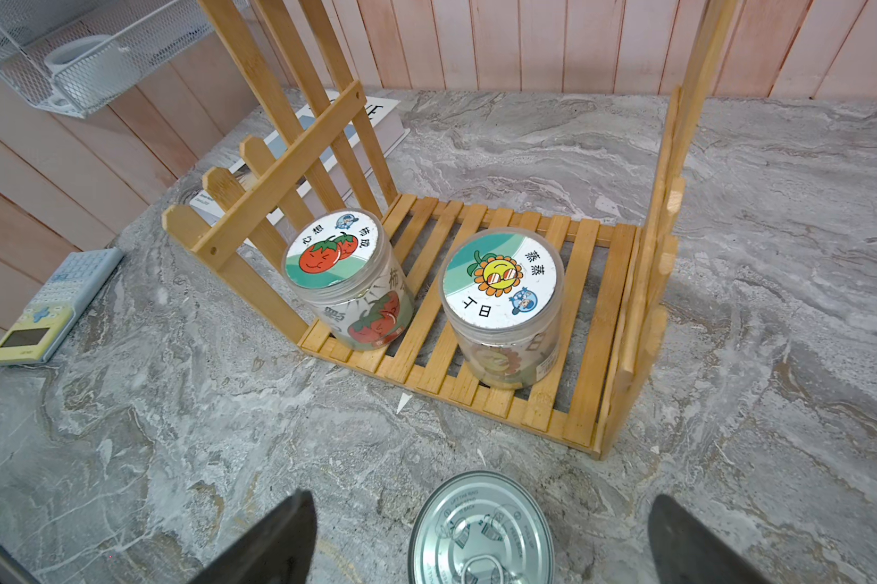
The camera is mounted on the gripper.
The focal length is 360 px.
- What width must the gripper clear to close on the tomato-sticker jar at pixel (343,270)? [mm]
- I'd say 72 millimetres.
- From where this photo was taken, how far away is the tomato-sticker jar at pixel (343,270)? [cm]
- Estimated at 26.3 centimetres.
